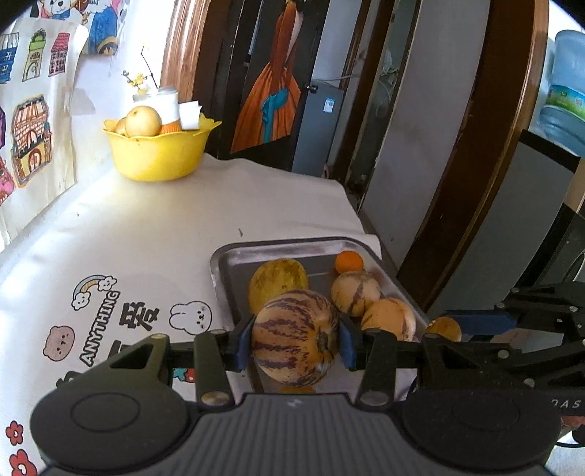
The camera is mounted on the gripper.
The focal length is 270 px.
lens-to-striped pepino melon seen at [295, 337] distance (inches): 4.5
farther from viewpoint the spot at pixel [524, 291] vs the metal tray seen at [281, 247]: metal tray seen at [281, 247]
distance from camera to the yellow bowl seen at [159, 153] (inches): 14.1
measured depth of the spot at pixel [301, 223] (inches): 16.1
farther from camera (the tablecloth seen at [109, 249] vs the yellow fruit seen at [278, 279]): tablecloth
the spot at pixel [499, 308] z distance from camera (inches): 5.9
